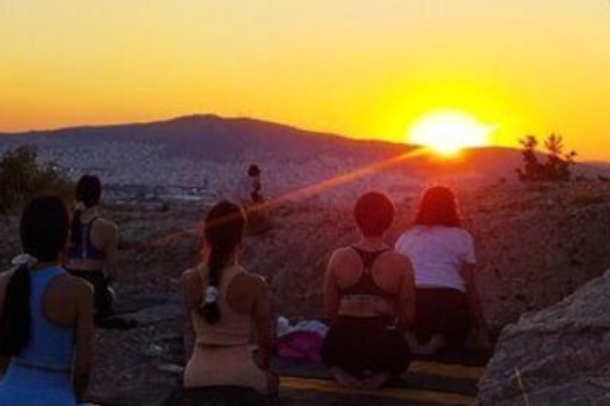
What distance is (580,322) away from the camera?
597 cm

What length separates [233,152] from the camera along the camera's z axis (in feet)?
246

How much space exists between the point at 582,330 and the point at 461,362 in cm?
307

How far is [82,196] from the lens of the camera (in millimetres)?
9973

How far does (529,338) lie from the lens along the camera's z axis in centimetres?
612

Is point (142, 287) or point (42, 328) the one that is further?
point (142, 287)

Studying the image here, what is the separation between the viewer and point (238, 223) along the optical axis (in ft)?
22.5

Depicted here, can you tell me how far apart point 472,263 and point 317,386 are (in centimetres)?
191

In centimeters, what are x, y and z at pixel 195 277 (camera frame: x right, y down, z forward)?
(-65, 44, 692)

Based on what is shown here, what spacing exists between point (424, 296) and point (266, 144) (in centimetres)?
6807

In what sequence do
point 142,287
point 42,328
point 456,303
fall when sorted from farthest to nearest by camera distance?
point 142,287 → point 456,303 → point 42,328

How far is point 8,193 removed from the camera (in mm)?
22191

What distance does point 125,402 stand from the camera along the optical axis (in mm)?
7151

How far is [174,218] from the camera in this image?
16784 millimetres

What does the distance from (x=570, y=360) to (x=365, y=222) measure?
226 centimetres

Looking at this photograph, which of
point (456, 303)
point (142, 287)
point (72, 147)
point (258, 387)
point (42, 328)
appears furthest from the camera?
point (72, 147)

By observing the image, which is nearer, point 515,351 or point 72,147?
point 515,351

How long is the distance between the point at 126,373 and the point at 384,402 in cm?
239

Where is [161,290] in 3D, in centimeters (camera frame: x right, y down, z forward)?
(-161, 99, 1317)

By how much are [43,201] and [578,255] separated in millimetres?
7204

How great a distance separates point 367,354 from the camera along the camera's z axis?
25.4 ft

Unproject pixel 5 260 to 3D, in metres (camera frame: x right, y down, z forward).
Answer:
(-3.77, 0.72, 14.70)

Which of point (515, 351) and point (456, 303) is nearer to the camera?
point (515, 351)
